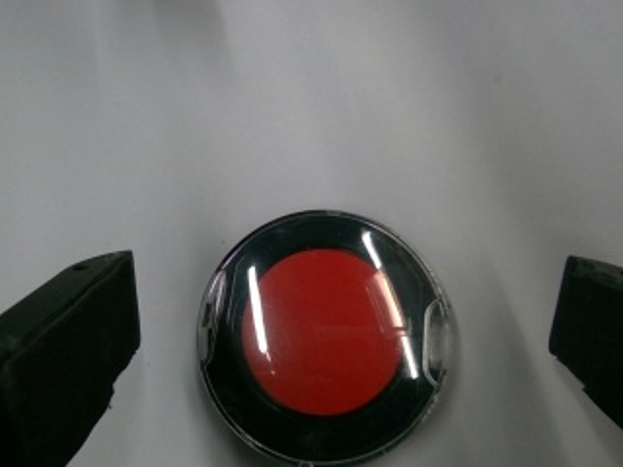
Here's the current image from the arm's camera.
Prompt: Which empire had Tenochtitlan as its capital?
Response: Tenochtitlan was the capital of the Aztec Empire.

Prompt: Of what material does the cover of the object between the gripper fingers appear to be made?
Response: The cover appears to be made of clear, glossy plastic.

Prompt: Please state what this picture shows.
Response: The picture shows a round black case with a transparent cover and a red circular centre, resting on a pale surface between two dark gripper fingers.

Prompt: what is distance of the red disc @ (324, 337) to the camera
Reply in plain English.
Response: Seen from the camera, the red disc @ (324, 337) lies at a depth of 10.2 cm.

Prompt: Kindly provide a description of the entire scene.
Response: A round, shiny object with a black border and a red circular centre rests on a plain, whitish-grey surface. Bright streaks of light are reflected in its transparent cover. Two dark gripper fingers are visible at the left and right edges of the view, and the remainder of the surface is largely empty.

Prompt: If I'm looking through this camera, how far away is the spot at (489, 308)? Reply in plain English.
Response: The distance between the lens and the spot at (489, 308) is 11.0 cm.

